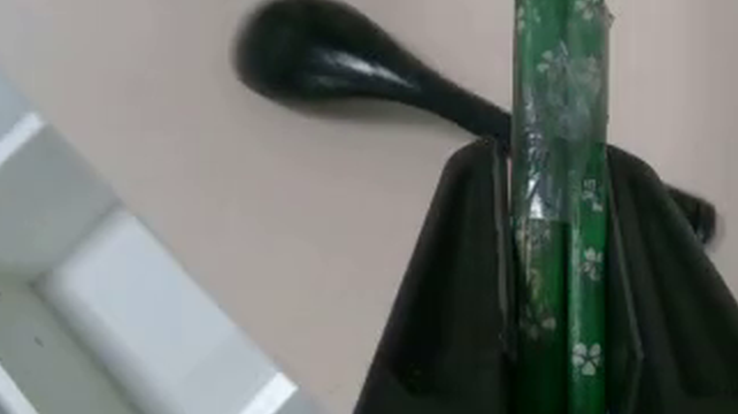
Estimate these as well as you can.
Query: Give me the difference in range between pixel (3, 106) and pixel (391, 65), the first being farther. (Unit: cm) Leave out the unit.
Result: 112.4
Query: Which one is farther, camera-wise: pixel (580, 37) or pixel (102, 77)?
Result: pixel (102, 77)
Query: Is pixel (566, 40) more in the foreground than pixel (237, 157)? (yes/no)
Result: yes
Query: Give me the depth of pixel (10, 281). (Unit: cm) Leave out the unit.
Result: 74.2
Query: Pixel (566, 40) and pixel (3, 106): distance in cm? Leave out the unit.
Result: 141.7
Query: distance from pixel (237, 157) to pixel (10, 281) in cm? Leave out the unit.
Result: 53.4
